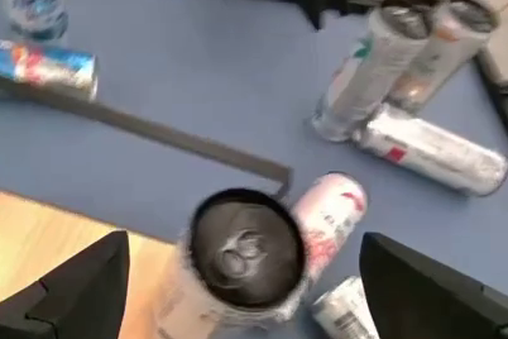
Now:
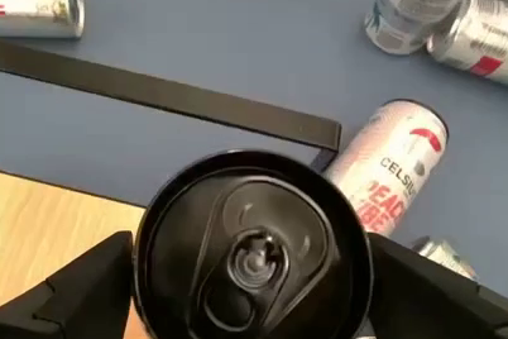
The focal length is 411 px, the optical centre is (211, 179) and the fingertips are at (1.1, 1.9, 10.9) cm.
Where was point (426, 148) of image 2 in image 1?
[352, 207]
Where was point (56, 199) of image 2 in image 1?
[75, 222]
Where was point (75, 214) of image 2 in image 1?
[89, 235]
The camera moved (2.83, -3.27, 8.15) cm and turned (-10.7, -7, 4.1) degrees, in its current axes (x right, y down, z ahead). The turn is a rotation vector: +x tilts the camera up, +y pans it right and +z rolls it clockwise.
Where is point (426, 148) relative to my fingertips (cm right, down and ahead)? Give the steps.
Match in image 1: (352, 207)
Lens distortion: small
With the camera's turn undone = (352, 207) rotated by (10.7, 7, -4.1) degrees = (411, 117)
Disparity in y = 117 - 148 = -31 px
Pixels from centre = 117 - 179 = -62 px
Depth = (focal length * move down - pixels from centre * move ahead) / disparity = (411 * (-3.27) - (-62) * 8.15) / (-31) = (-1343.97 - (-505.3)) / (-31) = -838.67 / (-31) = 27.1 cm
Right of the camera = (x - centre x) * depth / focal length = (426 - 211) * 27.1 / 411 = 14.2 cm
Down from the camera = (y - centre y) * depth / focal length = (148 - 179) * 27.1 / 411 = -2.0 cm
Offset = (right, down, depth) - fingertips = (14.2, -2.0, 27.1) - (1.1, 1.9, 10.9) = (13.1, -3.9, 16.2) cm
Would closing now pinch that exact spot? no
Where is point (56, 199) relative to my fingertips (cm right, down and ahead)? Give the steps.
Match in image 1: (75, 222)
Lens distortion: small
With the camera's turn undone = (75, 222) rotated by (10.7, 7, -4.1) degrees = (130, 152)
Disparity in x = 130 - 56 = 74 px
Pixels from centre = 130 - 211 = -81 px
Depth = (focal length * move right - pixels from centre * move ahead) / disparity = (411 * 2.83 - (-81) * 8.15) / 74 = (1163.13 - (-660.15)) / 74 = 1823.28 / 74 = 24.6 cm
Right of the camera = (x - centre x) * depth / focal length = (56 - 211) * 24.6 / 411 = -9.3 cm
Down from the camera = (y - centre y) * depth / focal length = (199 - 179) * 24.6 / 411 = 1.2 cm
Offset = (right, down, depth) - fingertips = (-9.3, 1.2, 24.6) - (1.1, 1.9, 10.9) = (-10.4, -0.7, 13.7) cm
Would closing now pinch that exact spot? no
